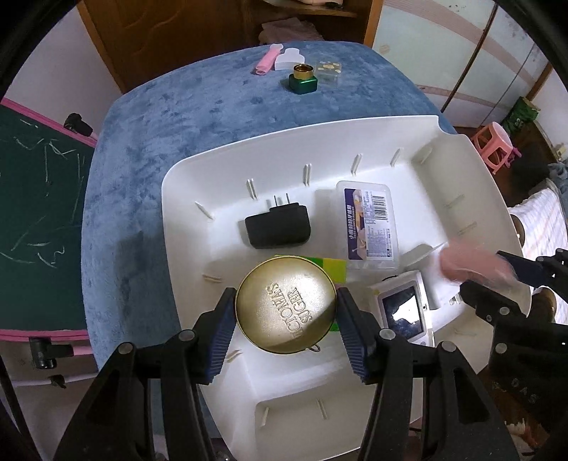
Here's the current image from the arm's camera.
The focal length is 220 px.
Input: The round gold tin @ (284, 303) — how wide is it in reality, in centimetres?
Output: Looks like 4.8 cm.
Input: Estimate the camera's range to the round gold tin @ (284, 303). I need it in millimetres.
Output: It's 98 mm away.
